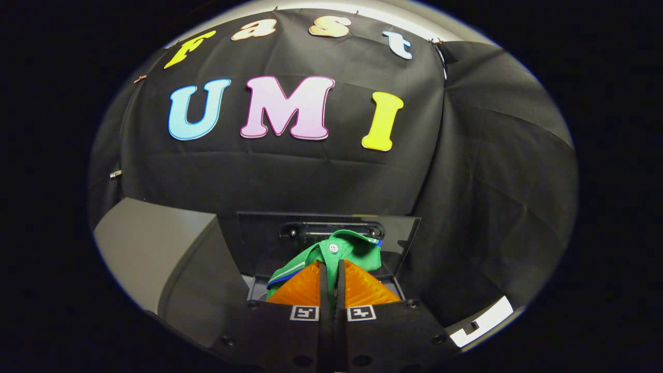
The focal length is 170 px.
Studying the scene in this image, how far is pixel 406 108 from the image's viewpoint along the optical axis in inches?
24.25

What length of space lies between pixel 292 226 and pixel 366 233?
0.467ft

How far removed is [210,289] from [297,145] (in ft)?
1.949

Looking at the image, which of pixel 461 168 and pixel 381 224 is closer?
pixel 381 224

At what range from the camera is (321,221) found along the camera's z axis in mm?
305

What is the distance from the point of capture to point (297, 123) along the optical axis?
1.896 feet

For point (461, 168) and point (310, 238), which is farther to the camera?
point (461, 168)

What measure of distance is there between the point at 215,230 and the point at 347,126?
0.594 meters

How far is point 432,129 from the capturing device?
0.674 meters

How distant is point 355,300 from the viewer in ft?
0.254

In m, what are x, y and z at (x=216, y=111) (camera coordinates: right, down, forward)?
(-0.472, -0.378, 0.476)

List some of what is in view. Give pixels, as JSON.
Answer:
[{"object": "green garment", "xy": [357, 251]}, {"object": "black cloth wall", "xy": [492, 207]}, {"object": "grey slanted panel", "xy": [155, 248]}]

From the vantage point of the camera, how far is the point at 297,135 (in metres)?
0.599

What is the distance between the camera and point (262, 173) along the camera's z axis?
0.631 m

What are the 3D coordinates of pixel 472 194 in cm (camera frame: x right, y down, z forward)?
(58.8, 0.0, 54.8)

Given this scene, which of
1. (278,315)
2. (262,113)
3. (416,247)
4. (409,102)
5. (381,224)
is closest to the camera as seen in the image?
(278,315)

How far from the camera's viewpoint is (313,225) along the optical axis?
0.986 ft

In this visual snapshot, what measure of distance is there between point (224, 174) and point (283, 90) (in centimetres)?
45.3
